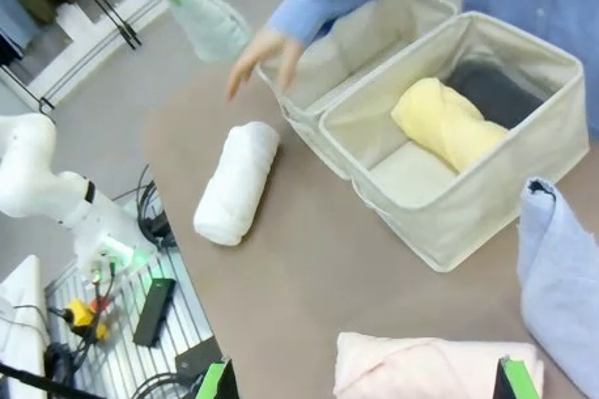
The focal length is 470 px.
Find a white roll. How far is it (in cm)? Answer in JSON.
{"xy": [222, 219], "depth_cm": 67.5}
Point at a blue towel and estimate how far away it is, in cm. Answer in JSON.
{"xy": [574, 310], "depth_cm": 40.2}
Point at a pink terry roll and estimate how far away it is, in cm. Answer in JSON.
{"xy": [432, 380], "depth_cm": 44.5}
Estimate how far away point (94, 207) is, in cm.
91.9
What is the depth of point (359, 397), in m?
0.479
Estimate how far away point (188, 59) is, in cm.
296.4
